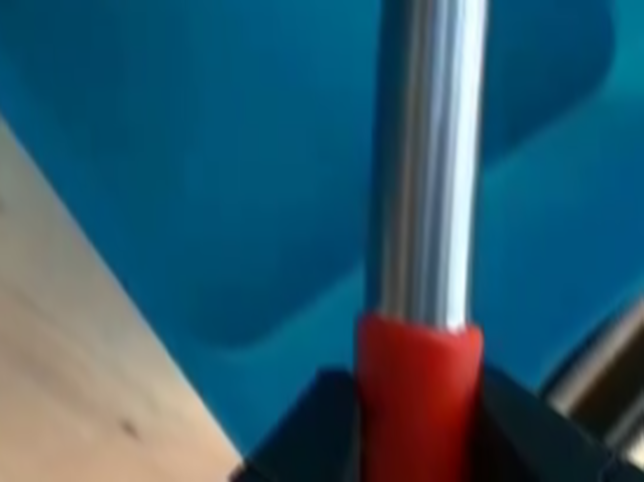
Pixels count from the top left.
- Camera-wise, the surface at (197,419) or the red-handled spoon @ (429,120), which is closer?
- the red-handled spoon @ (429,120)
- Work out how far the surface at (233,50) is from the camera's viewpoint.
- 18.6 cm
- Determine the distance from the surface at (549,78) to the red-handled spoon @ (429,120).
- 15.6 cm
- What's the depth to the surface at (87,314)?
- 18.6 cm
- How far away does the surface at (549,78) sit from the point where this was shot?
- 23.2 cm
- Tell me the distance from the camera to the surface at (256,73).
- 19.1 cm
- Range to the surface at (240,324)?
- 20.7 cm
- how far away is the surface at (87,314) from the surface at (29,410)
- 2.7 cm
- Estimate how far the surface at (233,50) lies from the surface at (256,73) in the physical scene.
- 0.8 cm
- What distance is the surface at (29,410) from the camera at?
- 18.5 cm
